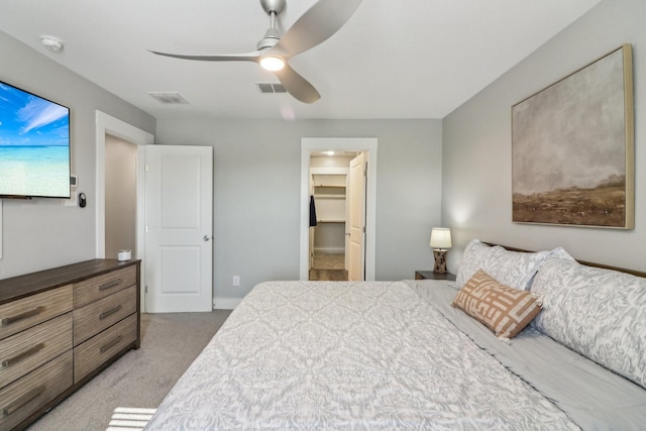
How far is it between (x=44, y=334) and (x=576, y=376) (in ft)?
8.96

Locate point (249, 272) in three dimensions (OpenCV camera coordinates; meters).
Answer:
(-0.96, 0.75, 3.68)

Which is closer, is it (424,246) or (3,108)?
(3,108)

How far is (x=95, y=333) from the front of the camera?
6.86 feet

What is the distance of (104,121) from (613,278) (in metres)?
3.87

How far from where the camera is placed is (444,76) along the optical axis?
2.44 metres

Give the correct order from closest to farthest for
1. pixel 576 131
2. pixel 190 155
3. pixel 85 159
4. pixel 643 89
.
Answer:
1. pixel 643 89
2. pixel 576 131
3. pixel 85 159
4. pixel 190 155

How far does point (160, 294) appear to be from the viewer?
11.5 ft

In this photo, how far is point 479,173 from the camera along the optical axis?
273 cm

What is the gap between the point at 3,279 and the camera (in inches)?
72.5

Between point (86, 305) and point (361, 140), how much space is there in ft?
10.4

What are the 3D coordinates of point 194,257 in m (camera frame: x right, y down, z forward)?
(-1.62, 0.53, 3.51)

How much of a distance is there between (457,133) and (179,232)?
11.6 feet

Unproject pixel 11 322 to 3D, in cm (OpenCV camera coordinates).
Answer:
(-169, 58, 151)

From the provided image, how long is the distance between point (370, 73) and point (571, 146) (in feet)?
5.01

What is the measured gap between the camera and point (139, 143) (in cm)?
334

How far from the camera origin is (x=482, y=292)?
1.63 m

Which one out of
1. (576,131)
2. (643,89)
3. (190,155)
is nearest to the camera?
(643,89)

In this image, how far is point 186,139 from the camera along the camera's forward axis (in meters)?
3.65

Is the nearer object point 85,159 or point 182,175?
point 85,159

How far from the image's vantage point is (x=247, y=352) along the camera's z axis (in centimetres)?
122

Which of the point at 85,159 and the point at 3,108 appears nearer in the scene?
the point at 3,108

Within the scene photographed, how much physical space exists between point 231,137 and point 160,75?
4.05 feet
